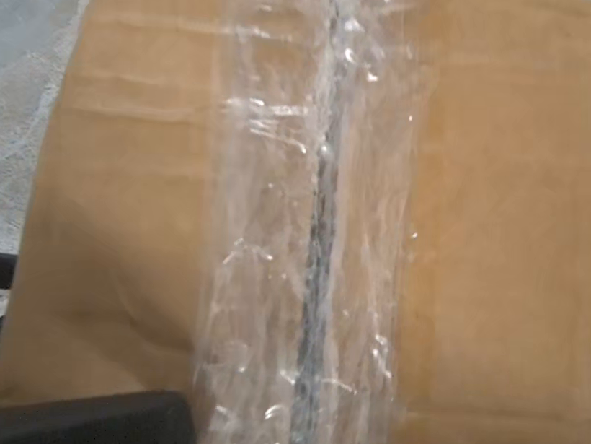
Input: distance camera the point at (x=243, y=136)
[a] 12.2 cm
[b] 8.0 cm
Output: a
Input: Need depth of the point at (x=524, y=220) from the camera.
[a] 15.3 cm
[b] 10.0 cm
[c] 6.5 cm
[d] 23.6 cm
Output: b
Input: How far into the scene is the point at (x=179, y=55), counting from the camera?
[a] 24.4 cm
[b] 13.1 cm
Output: b
